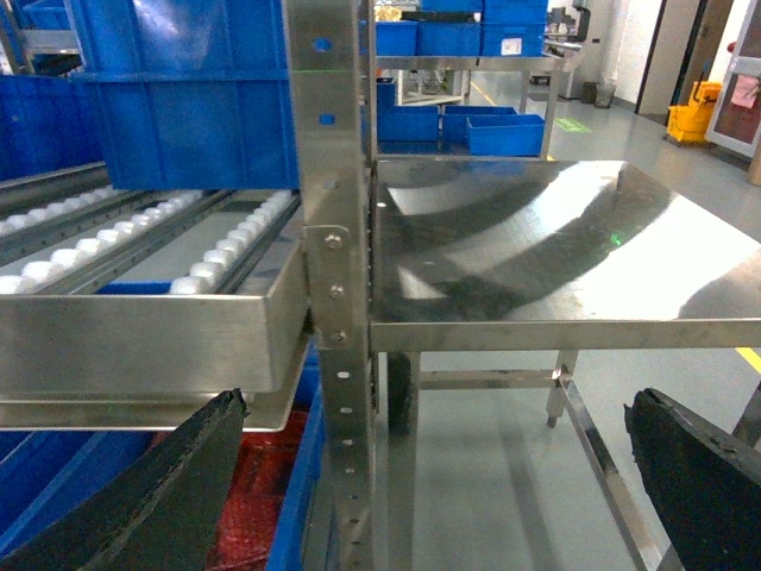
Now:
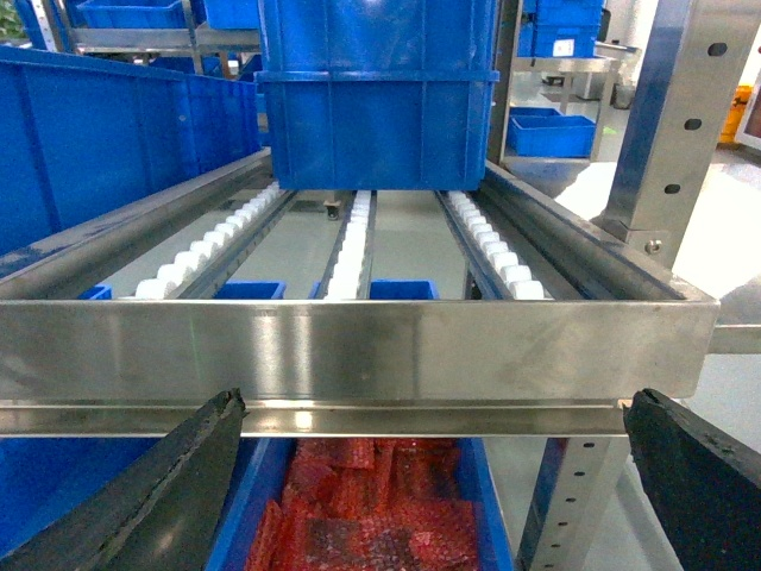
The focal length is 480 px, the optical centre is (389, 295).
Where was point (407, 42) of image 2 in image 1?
[215, 42]
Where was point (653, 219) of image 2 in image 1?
[321, 214]
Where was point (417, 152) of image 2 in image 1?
[241, 152]
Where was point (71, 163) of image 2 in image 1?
out of view
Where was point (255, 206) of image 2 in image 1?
[63, 205]
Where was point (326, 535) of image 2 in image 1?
hidden
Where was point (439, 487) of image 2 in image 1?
[283, 484]
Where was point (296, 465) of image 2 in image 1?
hidden
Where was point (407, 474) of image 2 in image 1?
[253, 471]
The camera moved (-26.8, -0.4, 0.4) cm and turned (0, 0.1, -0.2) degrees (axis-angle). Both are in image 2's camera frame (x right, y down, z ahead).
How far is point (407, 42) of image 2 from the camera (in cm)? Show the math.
Same point in image 1: (215, 42)
Lens distortion: small
Without the rotation = (215, 42) rotated by (0, -0.1, 0.2) degrees = (215, 41)
Disparity in x = 215 - 407 = -192 px
Pixels from centre = 215 - 389 = -174 px
Depth = (focal length * move right - pixels from centre * move ahead) / disparity = (480 * (-26.8) - (-174) * 0.4) / (-192) = (-12864 - (-69.6)) / (-192) = -12794.4 / (-192) = 66.6 cm
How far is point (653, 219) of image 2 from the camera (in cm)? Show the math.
Same point in image 1: (321, 214)
Lens distortion: small
Without the rotation = (321, 214) rotated by (0, -0.1, 0.2) degrees = (320, 214)
Disparity in x = 320 - 653 = -333 px
Pixels from centre = 320 - 389 = -69 px
Depth = (focal length * move right - pixels from centre * move ahead) / disparity = (480 * (-26.8) - (-69) * 0.4) / (-333) = (-12864 - (-27.6)) / (-333) = -12836.4 / (-333) = 38.5 cm
